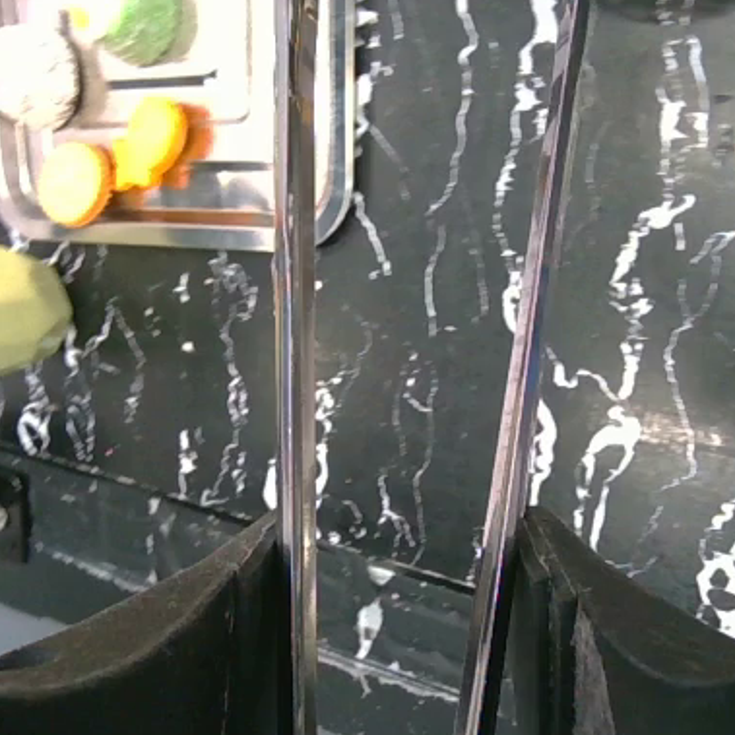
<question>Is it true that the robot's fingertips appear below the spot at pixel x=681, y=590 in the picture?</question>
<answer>No</answer>
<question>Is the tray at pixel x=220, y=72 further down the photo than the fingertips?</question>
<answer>No</answer>
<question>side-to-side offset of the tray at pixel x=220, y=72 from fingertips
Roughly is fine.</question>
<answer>Left by 107 millimeters</answer>
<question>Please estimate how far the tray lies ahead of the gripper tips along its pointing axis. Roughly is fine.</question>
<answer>Approx. 322 millimeters</answer>
